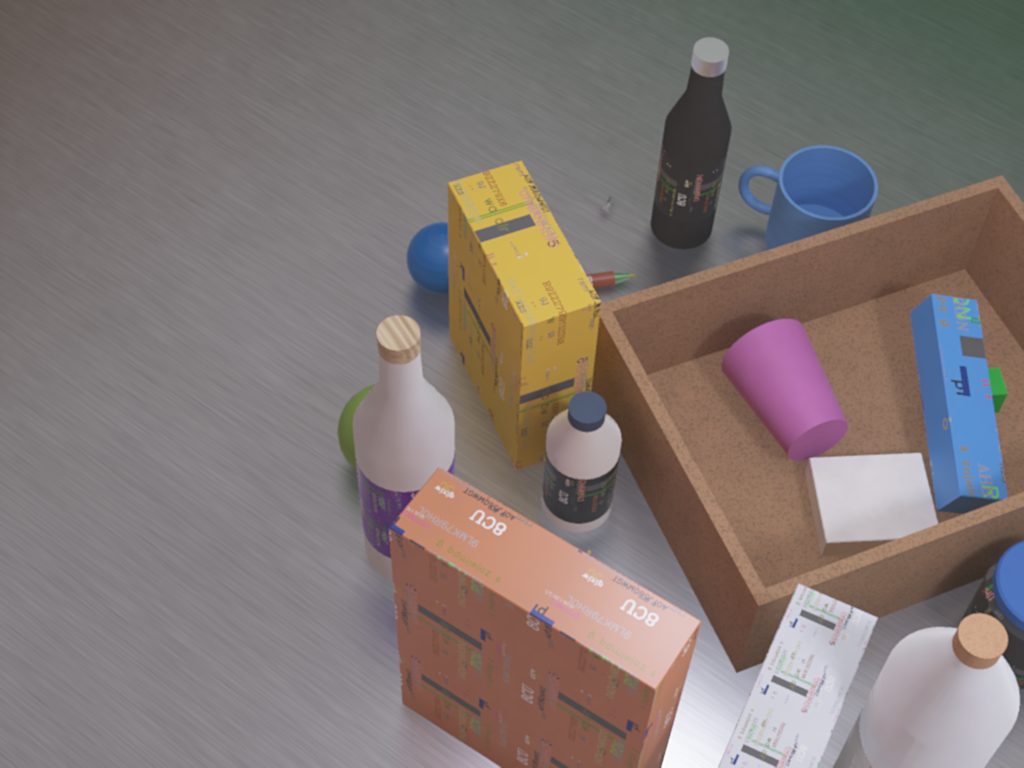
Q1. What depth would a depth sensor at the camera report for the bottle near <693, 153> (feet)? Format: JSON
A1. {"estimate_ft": 4.8}

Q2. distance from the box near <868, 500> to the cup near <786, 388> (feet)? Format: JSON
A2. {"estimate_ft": 0.4}

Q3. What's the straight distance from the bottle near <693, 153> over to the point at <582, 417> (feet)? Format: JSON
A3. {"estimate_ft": 1.0}

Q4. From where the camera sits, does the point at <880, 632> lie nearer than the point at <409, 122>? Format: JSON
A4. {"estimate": true}

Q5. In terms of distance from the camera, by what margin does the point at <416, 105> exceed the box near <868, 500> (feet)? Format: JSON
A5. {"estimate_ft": 0.9}

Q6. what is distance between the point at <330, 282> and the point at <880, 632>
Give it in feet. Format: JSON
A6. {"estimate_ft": 1.9}

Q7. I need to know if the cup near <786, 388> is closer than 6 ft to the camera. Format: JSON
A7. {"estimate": true}

